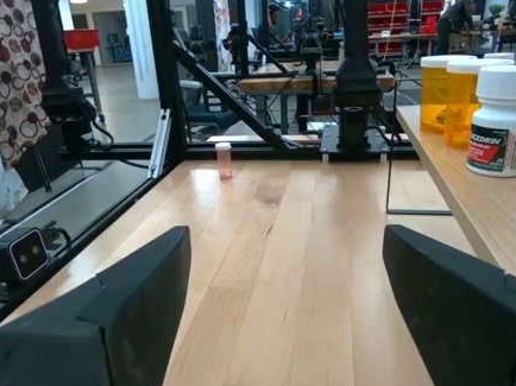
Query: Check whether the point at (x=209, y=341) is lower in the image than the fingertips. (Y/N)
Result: Y
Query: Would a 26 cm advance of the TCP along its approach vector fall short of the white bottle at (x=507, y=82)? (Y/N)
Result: N
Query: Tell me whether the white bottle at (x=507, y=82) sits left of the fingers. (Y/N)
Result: N
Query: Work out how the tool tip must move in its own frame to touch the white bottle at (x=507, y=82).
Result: right: 13.5 cm, up: 2.9 cm, forward: 13.9 cm
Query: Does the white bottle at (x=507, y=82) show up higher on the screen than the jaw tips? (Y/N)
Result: Y
